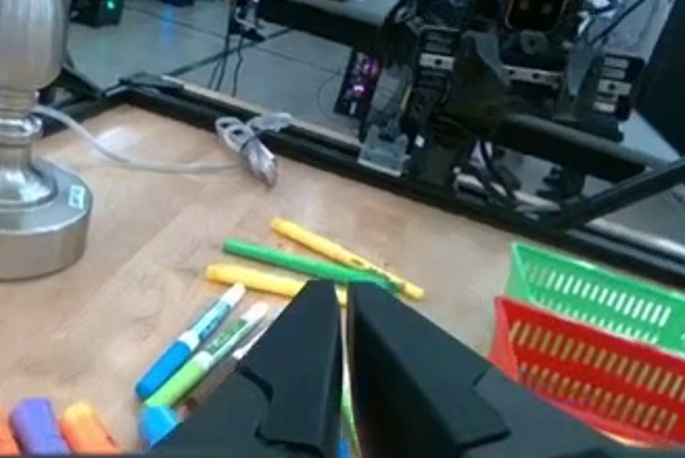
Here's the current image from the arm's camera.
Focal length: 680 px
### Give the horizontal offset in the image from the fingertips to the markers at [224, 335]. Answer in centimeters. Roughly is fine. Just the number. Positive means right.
-4

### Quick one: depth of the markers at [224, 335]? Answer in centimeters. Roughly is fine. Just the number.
40

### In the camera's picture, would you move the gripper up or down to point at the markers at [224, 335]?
down

